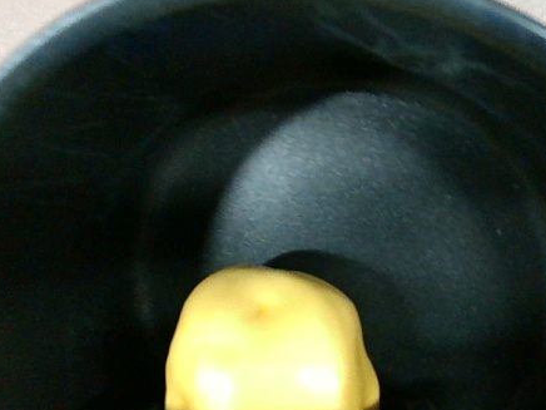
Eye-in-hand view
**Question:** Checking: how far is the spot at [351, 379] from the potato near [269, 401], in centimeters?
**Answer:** 2.2

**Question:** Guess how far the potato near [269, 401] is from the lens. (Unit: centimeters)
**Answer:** 12.1

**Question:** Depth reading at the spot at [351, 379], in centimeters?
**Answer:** 12.3

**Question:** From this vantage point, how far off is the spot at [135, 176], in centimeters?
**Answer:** 15.8

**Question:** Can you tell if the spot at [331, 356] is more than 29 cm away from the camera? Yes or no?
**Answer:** no

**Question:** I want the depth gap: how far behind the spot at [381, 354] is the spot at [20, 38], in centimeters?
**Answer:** 2.7

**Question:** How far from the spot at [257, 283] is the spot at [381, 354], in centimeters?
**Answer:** 6.2

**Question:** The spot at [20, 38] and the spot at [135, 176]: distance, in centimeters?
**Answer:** 8.1

